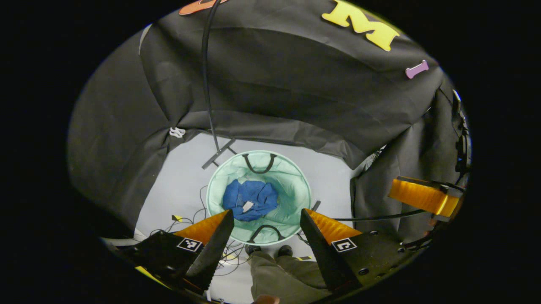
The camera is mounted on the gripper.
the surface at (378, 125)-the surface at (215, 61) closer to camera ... The surface at (215, 61).
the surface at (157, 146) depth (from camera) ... 79.7 cm.
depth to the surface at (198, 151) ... 95.8 cm.
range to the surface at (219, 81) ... 53.8 cm.
